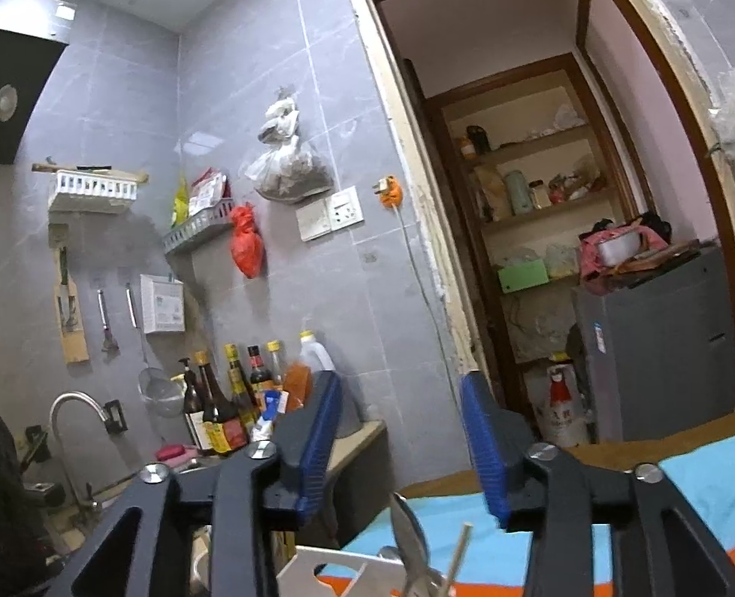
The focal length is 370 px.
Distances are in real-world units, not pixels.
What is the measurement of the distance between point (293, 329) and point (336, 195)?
35.8 cm

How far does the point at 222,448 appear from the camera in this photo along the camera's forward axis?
2.631 ft

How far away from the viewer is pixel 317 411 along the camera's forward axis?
101 millimetres

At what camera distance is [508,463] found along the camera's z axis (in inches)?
2.91

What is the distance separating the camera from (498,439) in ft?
0.28

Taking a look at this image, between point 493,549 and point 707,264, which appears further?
point 707,264

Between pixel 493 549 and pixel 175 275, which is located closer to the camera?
pixel 493 549

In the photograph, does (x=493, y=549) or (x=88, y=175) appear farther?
(x=88, y=175)

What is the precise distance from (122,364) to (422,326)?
78.1cm

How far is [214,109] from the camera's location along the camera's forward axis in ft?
3.38

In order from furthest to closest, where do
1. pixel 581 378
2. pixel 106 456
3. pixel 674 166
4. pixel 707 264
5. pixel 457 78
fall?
1. pixel 457 78
2. pixel 581 378
3. pixel 674 166
4. pixel 707 264
5. pixel 106 456

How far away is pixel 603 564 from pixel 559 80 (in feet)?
7.56

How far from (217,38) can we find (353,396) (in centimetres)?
131.2

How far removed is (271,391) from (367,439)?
292 millimetres

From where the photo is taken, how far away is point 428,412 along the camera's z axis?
31.70 inches

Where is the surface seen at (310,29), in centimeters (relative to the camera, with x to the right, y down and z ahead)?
(-18.2, -77.7, 85.3)

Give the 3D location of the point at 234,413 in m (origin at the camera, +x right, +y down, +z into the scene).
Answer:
(-0.333, 0.285, 0.845)

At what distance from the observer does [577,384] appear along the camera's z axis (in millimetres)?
1475

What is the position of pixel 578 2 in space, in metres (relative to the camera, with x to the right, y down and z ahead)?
(0.957, -1.388, 1.084)

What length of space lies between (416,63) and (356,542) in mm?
2303

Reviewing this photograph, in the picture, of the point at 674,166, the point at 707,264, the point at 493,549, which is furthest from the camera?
the point at 674,166

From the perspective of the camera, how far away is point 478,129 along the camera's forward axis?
6.277ft

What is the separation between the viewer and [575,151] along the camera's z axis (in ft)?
5.72
